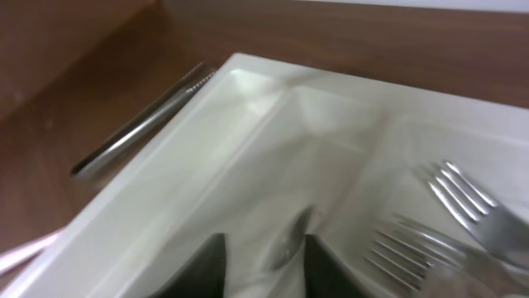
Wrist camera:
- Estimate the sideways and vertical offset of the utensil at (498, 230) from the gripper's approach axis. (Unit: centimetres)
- Move the gripper 13.2 centimeters right and 3.3 centimeters down.
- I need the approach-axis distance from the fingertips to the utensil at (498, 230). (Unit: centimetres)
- 4.5 centimeters more.
